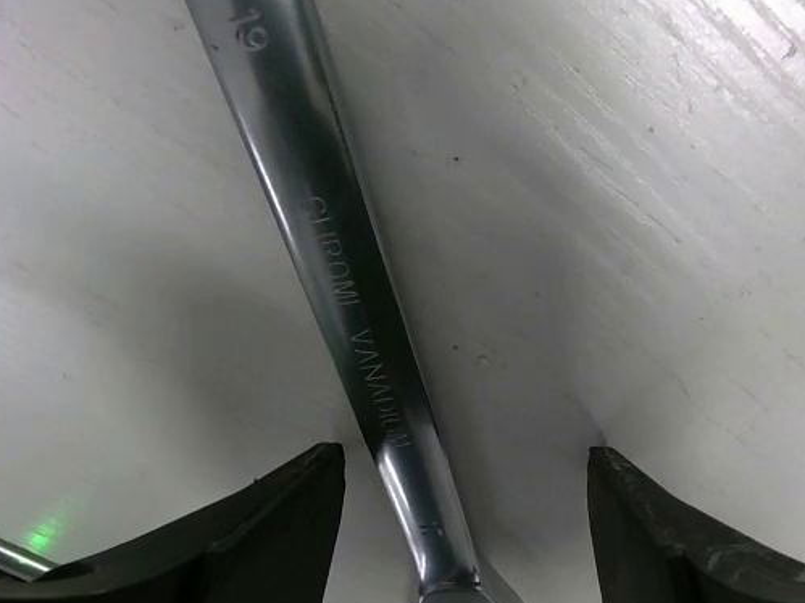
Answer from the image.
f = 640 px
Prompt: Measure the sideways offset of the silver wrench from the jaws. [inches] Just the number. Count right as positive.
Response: -1.2

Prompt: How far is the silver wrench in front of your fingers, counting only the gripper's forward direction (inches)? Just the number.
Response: 0.9

